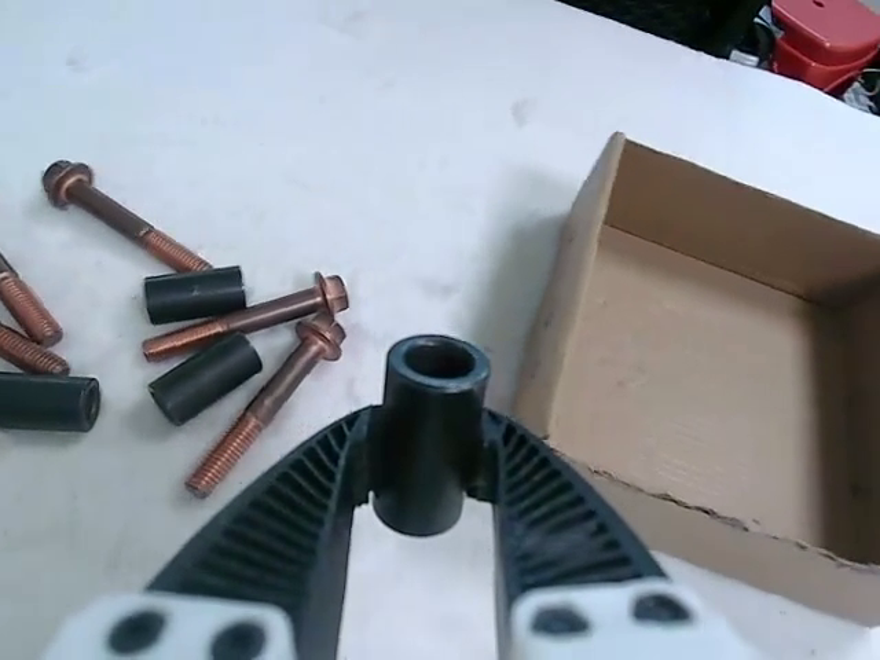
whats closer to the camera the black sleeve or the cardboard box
the black sleeve
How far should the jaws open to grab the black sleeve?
about 23 mm
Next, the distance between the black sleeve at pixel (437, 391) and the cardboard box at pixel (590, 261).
about 121 mm
